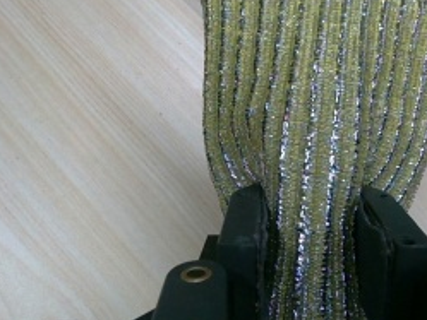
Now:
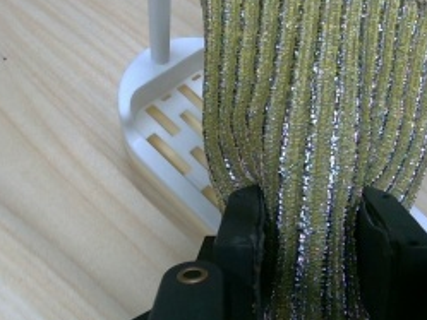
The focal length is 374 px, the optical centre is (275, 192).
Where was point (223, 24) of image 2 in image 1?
moved
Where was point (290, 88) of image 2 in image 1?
moved
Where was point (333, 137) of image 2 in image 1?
moved
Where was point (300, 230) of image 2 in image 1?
moved
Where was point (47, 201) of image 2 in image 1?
out of view
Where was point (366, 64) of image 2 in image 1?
moved
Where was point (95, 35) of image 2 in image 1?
out of view
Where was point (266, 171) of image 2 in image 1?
moved
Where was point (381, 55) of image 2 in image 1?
moved
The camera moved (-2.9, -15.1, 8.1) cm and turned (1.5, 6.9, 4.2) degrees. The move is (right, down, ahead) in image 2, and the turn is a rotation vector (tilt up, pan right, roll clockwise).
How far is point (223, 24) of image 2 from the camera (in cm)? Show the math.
In image 1: it moved, so can't triangulate
Depth by eye ~ 9.4 cm
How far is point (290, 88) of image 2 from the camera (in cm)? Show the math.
In image 1: it moved, so can't triangulate
Depth by eye ~ 8.9 cm
